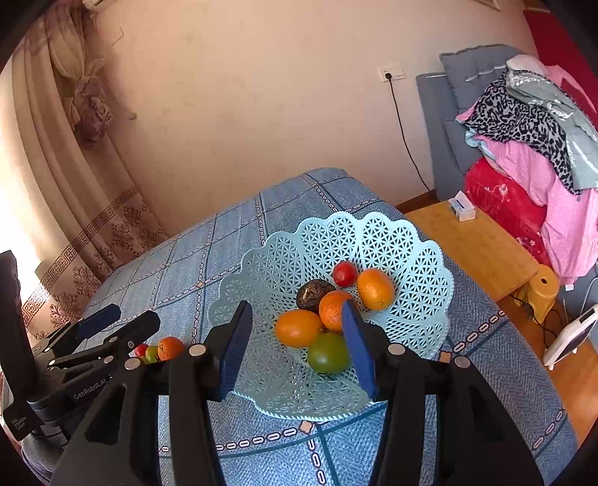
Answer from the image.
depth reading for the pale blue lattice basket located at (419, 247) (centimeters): 19.3
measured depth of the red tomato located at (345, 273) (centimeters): 23.5
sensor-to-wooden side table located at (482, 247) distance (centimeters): 68.5
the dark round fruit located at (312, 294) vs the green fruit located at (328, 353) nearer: green fruit
